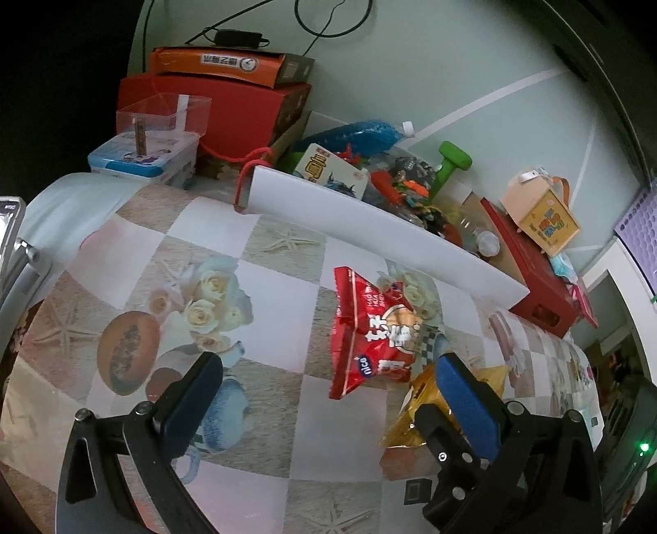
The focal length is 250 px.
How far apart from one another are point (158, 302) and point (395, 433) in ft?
0.580

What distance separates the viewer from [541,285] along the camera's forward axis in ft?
1.166

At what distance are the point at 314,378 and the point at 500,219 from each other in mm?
513

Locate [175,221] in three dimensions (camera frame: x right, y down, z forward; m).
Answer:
(-0.121, -0.049, 0.172)

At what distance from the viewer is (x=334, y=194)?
22.9 cm

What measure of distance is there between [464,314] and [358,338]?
6.65 inches

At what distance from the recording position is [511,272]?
1.133 ft

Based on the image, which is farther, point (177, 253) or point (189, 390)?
point (177, 253)

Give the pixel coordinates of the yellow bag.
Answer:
(411, 409)

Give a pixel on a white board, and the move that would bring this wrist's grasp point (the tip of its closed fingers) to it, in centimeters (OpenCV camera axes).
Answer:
(369, 222), offset (4.2, -9.5, 11.2)

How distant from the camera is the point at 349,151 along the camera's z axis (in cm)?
36.0

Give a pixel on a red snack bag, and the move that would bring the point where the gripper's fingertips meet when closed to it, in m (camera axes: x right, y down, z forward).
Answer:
[369,333], offset (0.022, -0.008, -0.001)

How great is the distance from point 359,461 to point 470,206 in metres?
0.560

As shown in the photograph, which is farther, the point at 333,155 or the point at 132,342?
the point at 333,155

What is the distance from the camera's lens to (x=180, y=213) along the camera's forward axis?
177mm

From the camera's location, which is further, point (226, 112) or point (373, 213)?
point (226, 112)

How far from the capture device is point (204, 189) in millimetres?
321

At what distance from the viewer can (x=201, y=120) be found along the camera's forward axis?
262 millimetres

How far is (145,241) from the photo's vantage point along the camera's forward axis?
0.509ft

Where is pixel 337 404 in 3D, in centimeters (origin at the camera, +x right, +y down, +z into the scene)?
(0.6, 7.6, 14.5)
